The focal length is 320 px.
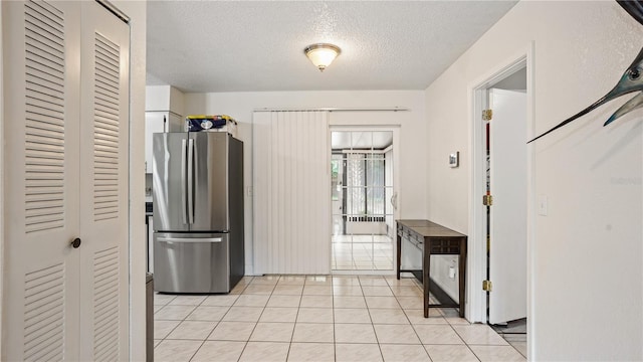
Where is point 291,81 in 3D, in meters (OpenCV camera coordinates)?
(-0.36, -1.20, 3.85)

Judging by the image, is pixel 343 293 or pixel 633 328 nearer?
pixel 633 328

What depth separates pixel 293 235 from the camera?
4188 mm

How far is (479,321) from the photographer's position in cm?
281

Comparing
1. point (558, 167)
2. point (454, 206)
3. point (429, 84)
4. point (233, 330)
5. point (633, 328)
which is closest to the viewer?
point (633, 328)

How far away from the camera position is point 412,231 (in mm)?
3279

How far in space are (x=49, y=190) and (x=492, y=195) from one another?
116 inches

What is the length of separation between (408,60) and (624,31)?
193 cm

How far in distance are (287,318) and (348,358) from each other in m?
0.84

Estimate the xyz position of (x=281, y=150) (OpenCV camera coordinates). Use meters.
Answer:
(-0.53, -0.41, 4.20)

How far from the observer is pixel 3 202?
1.03 meters

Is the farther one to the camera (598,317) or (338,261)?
(338,261)

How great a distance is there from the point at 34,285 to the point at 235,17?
6.60 feet

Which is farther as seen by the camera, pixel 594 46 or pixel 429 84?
pixel 429 84

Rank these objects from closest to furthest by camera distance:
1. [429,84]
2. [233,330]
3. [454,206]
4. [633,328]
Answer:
[633,328] < [233,330] < [454,206] < [429,84]

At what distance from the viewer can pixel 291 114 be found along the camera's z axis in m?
4.19

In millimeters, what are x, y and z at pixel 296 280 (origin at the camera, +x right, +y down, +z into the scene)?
(-317, 1274, 4082)

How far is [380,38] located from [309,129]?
1725 millimetres

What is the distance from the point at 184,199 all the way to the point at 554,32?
3.43 m

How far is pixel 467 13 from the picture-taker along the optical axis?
2.26 m

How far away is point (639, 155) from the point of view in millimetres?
1302

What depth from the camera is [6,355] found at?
104cm

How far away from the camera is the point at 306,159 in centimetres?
418
